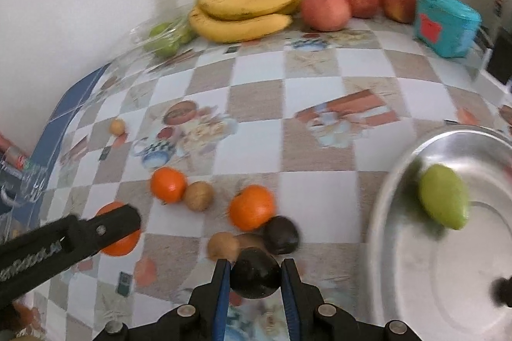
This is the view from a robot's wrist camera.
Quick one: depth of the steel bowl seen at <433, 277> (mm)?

135

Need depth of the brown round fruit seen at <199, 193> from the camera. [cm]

19.4

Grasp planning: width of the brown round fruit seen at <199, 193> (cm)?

2.5

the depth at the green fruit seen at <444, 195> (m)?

0.126

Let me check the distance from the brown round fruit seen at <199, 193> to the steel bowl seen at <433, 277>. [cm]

20.0

